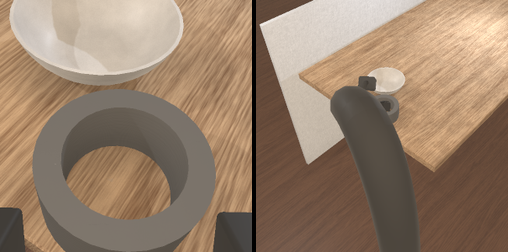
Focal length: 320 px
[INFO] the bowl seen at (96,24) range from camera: 331 millimetres
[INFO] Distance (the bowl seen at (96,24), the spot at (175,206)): 219 millimetres
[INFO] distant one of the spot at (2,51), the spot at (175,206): the spot at (2,51)
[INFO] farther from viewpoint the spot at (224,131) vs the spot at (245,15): the spot at (245,15)
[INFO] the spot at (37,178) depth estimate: 179 millimetres
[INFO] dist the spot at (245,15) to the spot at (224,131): 175 millimetres
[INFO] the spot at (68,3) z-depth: 321 millimetres
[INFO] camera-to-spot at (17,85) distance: 279 millimetres
